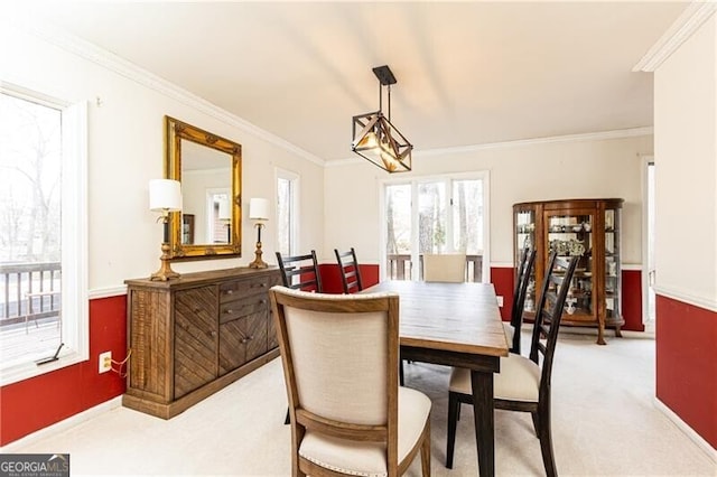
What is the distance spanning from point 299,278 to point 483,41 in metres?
3.35

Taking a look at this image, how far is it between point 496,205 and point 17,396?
472 centimetres

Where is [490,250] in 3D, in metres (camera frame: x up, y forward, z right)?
(-0.16, 4.46, 1.75)

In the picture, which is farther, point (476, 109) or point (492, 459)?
point (476, 109)

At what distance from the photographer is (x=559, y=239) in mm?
3842

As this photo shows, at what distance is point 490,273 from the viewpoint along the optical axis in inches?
175

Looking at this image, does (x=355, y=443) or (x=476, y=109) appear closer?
(x=355, y=443)

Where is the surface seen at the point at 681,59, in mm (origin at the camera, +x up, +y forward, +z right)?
(1092, 2049, 1976)

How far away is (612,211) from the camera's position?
3.75m

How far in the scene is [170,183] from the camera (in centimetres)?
241

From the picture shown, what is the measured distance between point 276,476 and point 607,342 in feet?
12.3

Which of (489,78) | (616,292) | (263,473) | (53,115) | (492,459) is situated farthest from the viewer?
(616,292)

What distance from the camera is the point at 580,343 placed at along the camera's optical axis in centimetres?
368

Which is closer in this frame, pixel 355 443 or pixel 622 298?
pixel 355 443

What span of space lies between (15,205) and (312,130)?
2614 mm

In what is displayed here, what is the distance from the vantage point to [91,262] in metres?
2.22

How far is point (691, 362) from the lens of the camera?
1968 millimetres

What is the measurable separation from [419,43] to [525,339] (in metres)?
3.29

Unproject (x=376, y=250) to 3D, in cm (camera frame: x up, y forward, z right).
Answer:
(-18, 502, 28)

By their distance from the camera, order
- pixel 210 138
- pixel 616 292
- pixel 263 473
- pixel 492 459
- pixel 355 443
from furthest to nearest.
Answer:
1. pixel 616 292
2. pixel 210 138
3. pixel 263 473
4. pixel 492 459
5. pixel 355 443

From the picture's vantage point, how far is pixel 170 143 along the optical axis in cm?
274

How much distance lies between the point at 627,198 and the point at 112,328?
5.24 meters

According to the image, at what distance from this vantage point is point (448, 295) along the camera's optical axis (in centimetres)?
257
